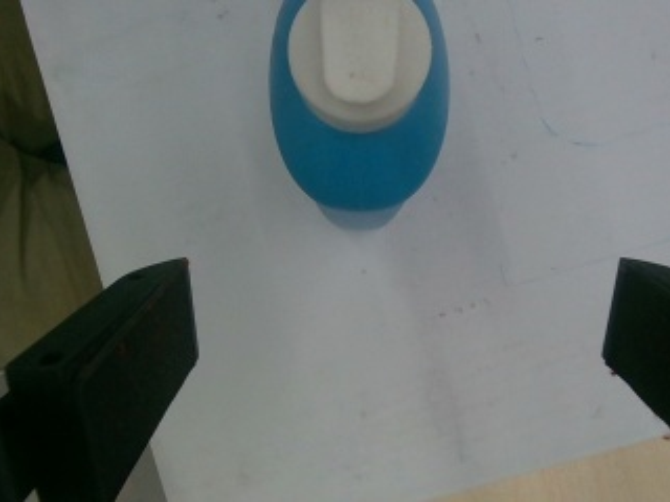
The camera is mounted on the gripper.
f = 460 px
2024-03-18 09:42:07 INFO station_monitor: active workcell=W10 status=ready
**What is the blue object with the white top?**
A plastic bottle

**Estimate the camera's range to the point at (497, 377). [mm]**
288 millimetres

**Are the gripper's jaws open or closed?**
Open

**Estimate how far from the lens the bottle at (359, 103) is. [mm]**
94 millimetres

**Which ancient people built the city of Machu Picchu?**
Machu Picchu was built by the Inca.

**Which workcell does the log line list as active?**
The active workcell is W10.

**Check whether the point at (624, 471) lies at a greater depth than the point at (365, 130). True or false?**
True

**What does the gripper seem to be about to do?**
Pick something up

